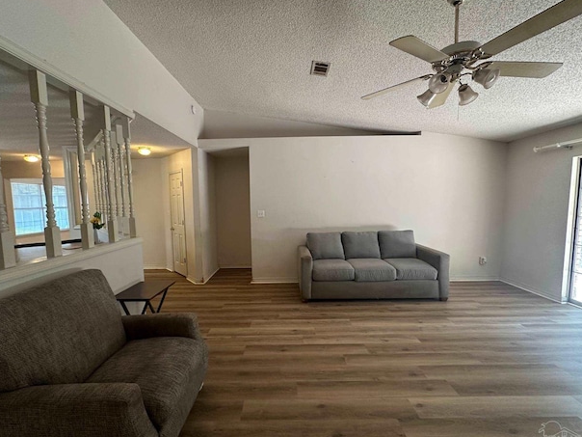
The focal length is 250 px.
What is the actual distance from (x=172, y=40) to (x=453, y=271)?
17.0 ft

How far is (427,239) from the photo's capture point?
174 inches

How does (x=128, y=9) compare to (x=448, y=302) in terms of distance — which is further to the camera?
(x=448, y=302)

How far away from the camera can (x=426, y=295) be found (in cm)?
356

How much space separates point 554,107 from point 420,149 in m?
1.60

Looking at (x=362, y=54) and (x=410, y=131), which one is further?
(x=410, y=131)

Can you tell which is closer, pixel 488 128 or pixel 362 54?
pixel 362 54

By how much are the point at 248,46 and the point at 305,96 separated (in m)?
1.18

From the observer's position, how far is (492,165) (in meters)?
4.35

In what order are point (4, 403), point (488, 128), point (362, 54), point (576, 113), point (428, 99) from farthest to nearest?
point (488, 128) > point (576, 113) > point (362, 54) > point (428, 99) > point (4, 403)

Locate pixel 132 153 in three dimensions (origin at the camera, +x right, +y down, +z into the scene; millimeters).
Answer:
(-2932, -1191, 4634)

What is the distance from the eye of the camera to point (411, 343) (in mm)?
2517

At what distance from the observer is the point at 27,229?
538 centimetres

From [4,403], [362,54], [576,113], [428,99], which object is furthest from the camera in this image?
[576,113]

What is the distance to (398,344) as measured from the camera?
2500 millimetres

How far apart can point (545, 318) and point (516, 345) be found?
996 millimetres

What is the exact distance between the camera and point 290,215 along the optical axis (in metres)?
4.39

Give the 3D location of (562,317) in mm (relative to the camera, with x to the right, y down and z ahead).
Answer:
(3204, 1176, 3066)

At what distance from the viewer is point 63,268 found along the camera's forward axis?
1.68 m

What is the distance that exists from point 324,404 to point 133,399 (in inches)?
49.4

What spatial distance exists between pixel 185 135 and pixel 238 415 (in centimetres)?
354

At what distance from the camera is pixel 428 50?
1.61 metres

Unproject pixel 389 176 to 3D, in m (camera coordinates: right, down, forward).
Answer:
(1.66, -0.72, 4.36)
